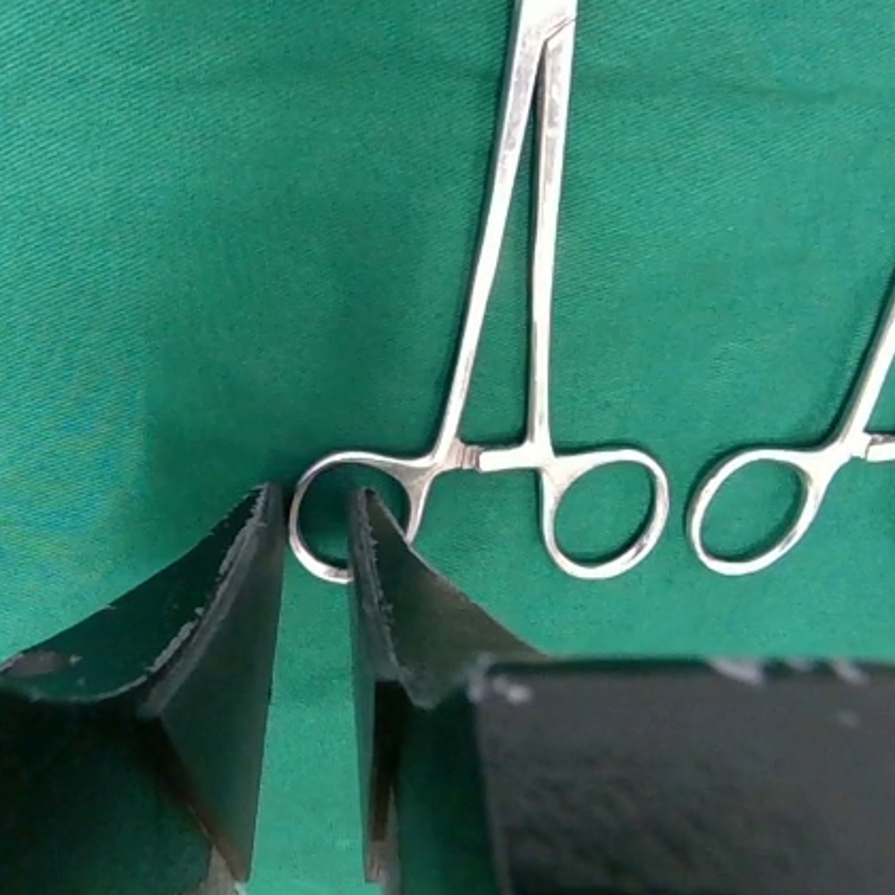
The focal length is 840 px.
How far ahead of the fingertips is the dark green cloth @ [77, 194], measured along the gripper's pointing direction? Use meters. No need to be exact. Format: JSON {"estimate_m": 0.02}
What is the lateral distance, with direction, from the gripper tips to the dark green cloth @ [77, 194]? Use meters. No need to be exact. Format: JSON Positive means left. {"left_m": 0.03}
